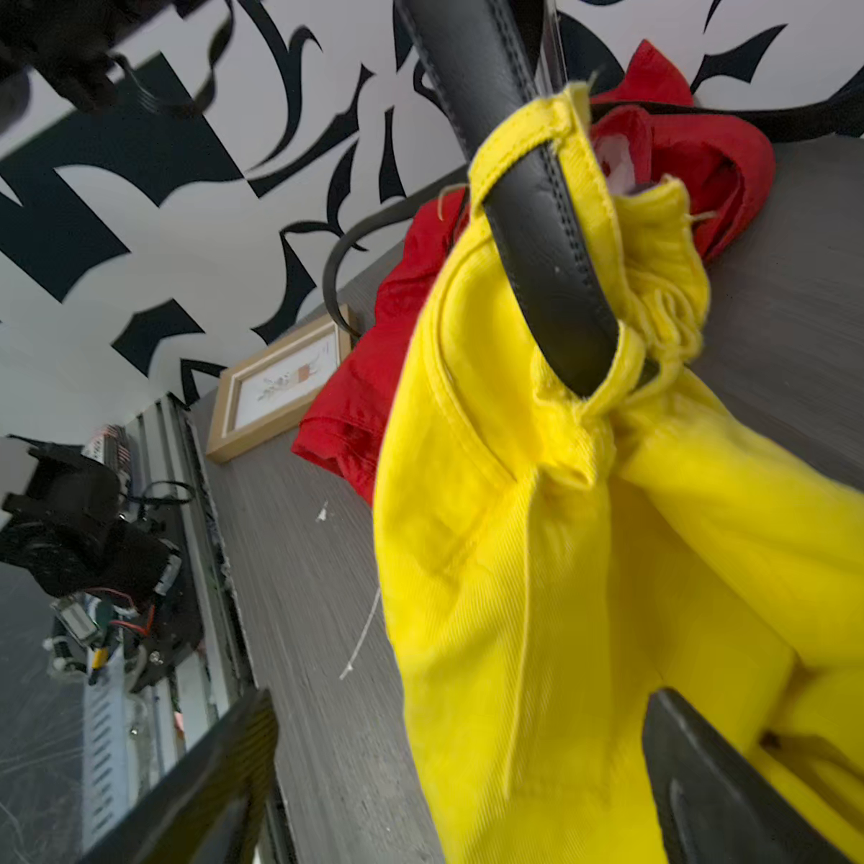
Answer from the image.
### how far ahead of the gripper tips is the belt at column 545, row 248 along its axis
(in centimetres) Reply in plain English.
8.6 centimetres ahead.

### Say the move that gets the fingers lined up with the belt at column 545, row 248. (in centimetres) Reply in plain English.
The move is 2.1 centimetres to the right and 7.1 centimetres up.

